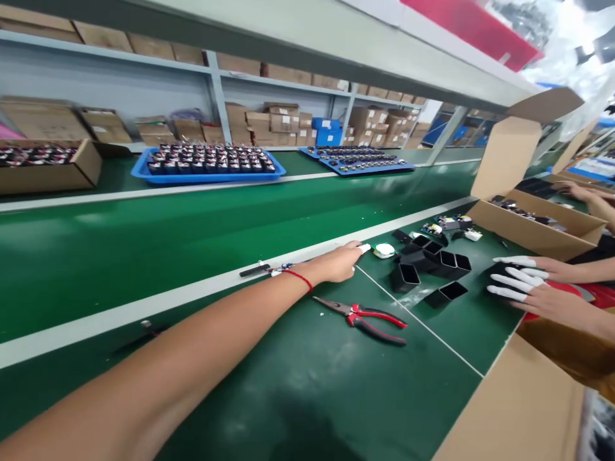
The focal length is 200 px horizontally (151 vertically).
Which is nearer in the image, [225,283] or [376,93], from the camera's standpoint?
[225,283]

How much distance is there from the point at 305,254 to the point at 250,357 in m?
0.227

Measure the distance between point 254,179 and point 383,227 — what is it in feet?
1.577

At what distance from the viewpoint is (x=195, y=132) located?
2.621 meters

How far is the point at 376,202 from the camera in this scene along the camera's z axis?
0.676m

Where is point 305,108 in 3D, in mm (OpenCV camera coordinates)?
(-10, -2405, 2988)

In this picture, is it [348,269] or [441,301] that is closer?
[348,269]

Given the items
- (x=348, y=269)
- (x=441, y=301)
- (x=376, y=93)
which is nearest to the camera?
(x=348, y=269)

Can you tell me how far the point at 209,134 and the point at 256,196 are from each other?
2.635 meters

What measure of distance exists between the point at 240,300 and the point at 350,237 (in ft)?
1.157

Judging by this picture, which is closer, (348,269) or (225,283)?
(348,269)

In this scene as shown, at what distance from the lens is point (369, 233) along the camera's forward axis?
51.6 centimetres

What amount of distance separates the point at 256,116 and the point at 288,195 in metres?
2.750

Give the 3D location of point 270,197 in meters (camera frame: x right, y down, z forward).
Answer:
(-0.112, -0.138, 0.653)

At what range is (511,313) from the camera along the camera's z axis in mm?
352

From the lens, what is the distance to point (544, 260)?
1.207 ft

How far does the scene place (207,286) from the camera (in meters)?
0.358

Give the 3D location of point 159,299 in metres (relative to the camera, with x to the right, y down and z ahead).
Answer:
(-0.225, 0.140, 0.340)

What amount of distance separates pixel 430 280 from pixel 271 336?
0.336m

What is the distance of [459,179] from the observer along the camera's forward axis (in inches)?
51.57

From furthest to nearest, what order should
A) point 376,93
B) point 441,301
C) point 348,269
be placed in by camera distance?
point 376,93 > point 441,301 > point 348,269

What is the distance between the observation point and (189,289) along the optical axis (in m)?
0.357

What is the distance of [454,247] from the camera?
0.523 meters
